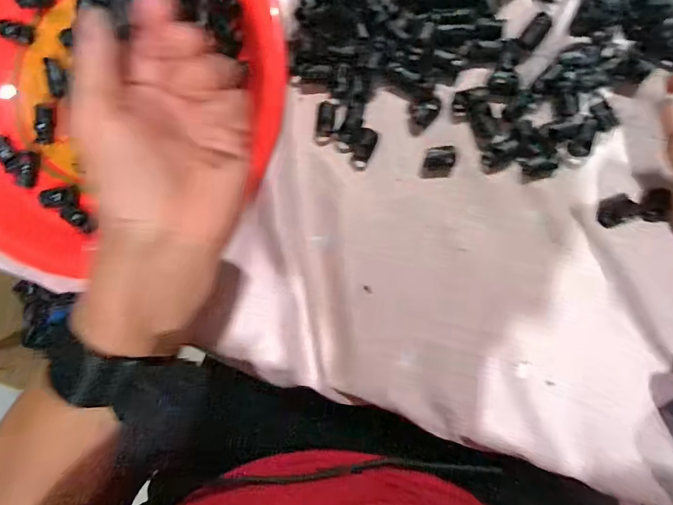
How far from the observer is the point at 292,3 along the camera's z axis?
0.289 meters

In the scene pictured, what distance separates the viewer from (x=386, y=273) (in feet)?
0.976

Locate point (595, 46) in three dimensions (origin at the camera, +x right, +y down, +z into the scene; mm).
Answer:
(157, -125, 267)

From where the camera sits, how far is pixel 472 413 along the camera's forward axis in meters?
0.283

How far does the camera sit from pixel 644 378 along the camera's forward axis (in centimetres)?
26.9

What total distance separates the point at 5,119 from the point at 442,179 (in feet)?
1.058

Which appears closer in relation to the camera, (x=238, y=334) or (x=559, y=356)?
(x=559, y=356)

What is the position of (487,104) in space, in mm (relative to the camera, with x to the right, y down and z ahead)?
(95, -93, 278)

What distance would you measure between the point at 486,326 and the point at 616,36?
0.191 m

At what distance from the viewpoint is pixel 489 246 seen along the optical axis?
28.3 centimetres

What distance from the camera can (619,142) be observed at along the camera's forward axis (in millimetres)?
272

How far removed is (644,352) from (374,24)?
262mm

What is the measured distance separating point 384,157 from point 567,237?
125 millimetres

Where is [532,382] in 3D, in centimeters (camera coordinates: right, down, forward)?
(12.4, 8.2, 27.9)

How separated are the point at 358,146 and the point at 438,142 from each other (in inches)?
2.05

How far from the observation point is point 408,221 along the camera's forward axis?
29.4 centimetres

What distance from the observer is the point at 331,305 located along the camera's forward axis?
297 mm

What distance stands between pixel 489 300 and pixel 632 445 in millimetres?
121

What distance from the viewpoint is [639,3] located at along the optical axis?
25.9 cm
